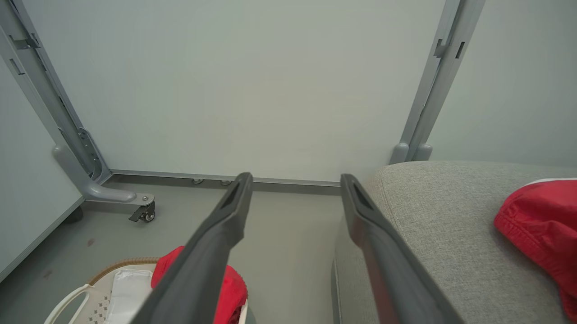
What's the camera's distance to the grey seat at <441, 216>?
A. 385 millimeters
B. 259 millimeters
B.
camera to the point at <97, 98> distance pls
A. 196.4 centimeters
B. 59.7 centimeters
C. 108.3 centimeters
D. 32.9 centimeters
B.
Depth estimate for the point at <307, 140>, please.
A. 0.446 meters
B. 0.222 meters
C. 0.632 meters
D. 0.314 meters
C.
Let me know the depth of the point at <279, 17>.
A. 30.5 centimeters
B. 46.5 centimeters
B.
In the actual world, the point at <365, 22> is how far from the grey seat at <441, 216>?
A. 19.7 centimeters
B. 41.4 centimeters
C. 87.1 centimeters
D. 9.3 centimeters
B.
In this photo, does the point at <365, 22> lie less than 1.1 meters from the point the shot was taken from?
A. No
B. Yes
B.
